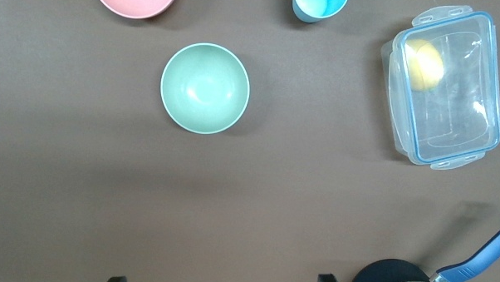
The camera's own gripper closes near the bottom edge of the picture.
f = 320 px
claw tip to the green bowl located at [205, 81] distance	41 cm.
